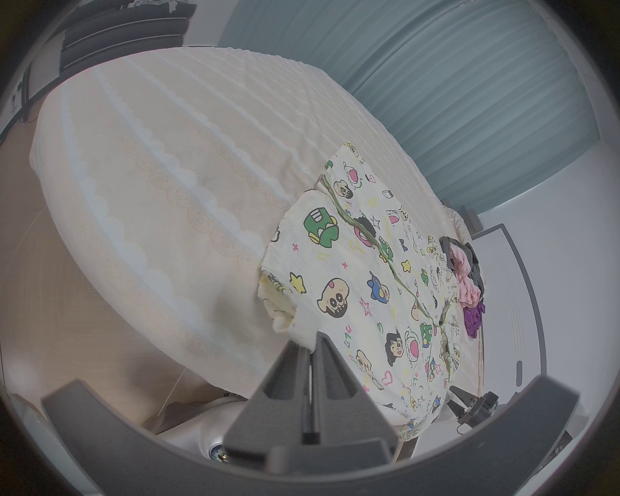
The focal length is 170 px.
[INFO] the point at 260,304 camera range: 5 in
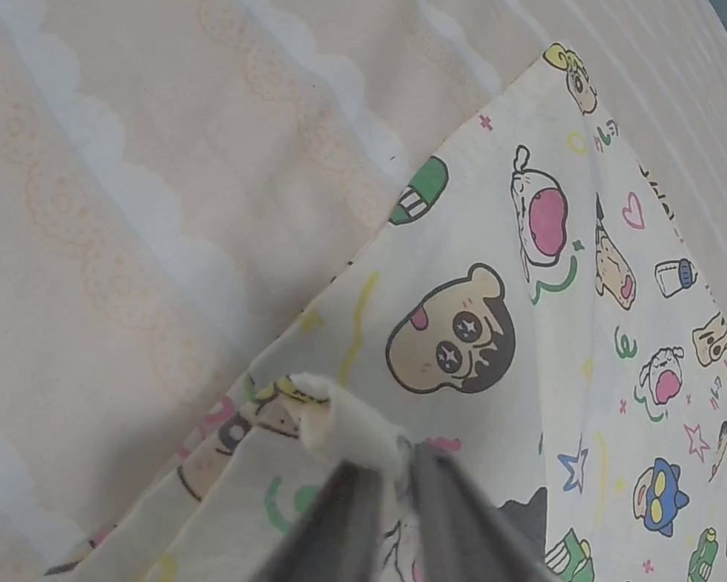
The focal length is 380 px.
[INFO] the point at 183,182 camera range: 4 in
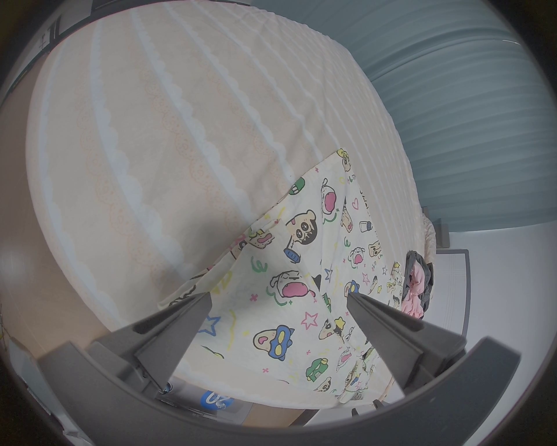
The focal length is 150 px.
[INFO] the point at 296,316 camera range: 6 in
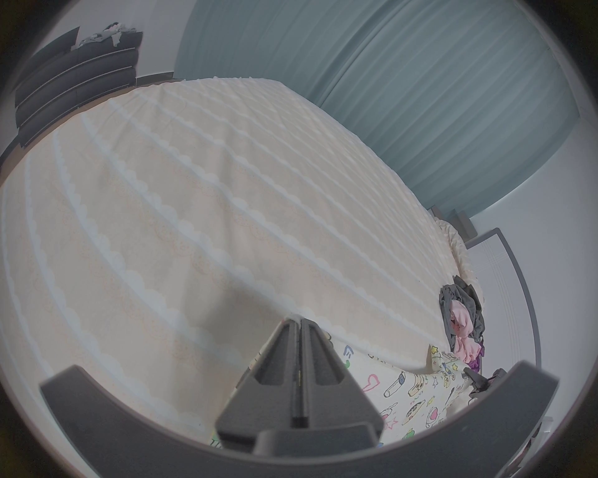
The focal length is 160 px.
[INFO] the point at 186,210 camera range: 7 in
